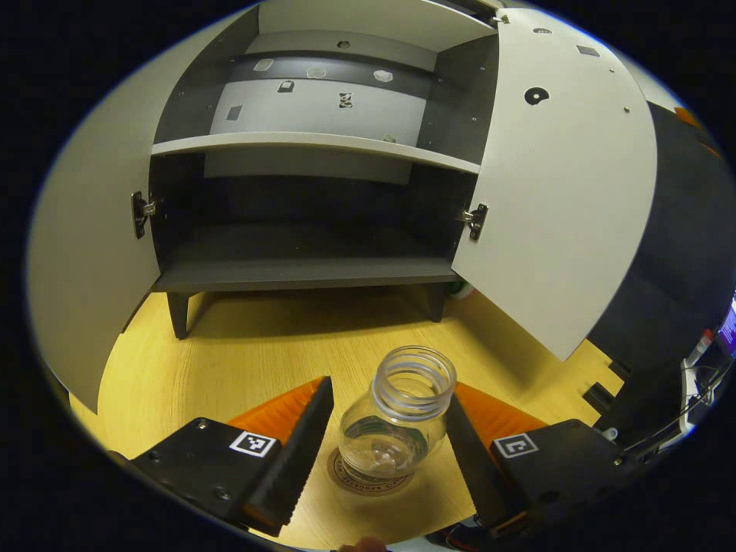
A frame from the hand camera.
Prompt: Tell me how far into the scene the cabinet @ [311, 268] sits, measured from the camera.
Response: 32.6 cm

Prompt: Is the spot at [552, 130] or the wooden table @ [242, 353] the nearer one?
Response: the spot at [552, 130]

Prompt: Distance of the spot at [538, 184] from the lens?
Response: 21.3 cm

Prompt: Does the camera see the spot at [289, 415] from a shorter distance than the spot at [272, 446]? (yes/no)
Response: no

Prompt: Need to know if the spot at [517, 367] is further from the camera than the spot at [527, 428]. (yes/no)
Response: yes

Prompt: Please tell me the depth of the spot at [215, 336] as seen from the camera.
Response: 32.7 cm

